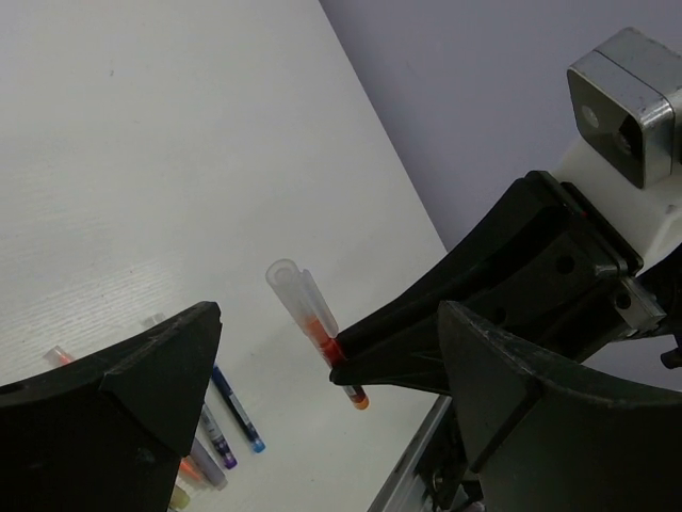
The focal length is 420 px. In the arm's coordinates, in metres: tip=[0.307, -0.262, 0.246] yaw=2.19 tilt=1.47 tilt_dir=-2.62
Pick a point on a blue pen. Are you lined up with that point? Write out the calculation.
Blue pen: pixel (245, 424)
Spot straight below the gripper: (298, 320)
Error right in the image ≈ 0.111 m, after correcting for the viewing angle (in raw pixels, the point is left of the landing spot)
Error up in the image ≈ 0.001 m
Image right, in the arm's axes = (cos(yaw), sin(yaw)) = (cos(2.19), sin(2.19)) = (-0.580, 0.814)
Image up, in the arm's axes = (-sin(yaw), cos(yaw)) = (-0.814, -0.580)
Move = error right × image right + error up × image up = 0.111 × (-0.580, 0.814) + 0.001 × (-0.814, -0.580) = (-0.065, 0.090) m
Target = tip + move = (0.307, -0.262) + (-0.065, 0.090) = (0.242, -0.172) m
Distance to move = √((-0.065)² + 0.090²) = 0.111 m
Lined up (within 0.02 m)? 0.111 ≥ 0.02, so no
